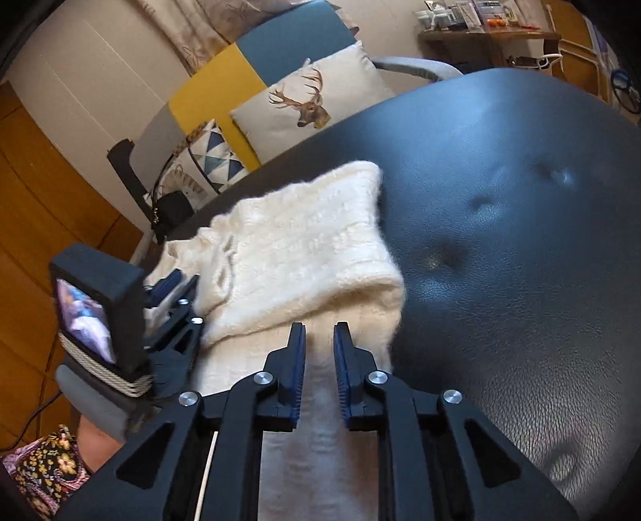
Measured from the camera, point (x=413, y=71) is 44 cm away.
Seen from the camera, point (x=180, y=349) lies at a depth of 17 cm.
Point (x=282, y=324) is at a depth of 16 cm.
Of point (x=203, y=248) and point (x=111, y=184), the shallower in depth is point (x=203, y=248).
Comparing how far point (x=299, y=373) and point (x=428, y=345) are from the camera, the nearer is point (x=299, y=373).
